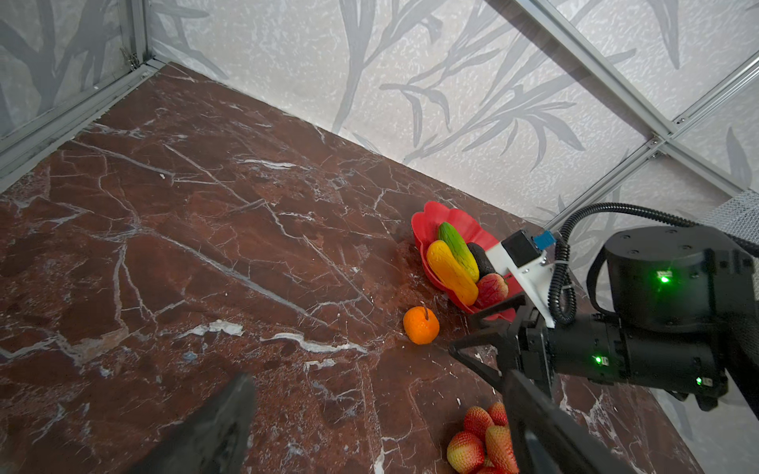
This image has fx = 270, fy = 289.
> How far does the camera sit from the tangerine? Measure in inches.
~14.1 in
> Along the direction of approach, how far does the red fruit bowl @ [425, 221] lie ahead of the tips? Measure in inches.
~16.4 in
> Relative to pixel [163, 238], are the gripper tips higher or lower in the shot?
lower
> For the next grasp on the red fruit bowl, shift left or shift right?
right
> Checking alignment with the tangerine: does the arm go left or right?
right
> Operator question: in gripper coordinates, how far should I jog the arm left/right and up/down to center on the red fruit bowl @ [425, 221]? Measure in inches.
right by 3.9 in, down by 4.8 in
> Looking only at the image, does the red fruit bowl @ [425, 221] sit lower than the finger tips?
no
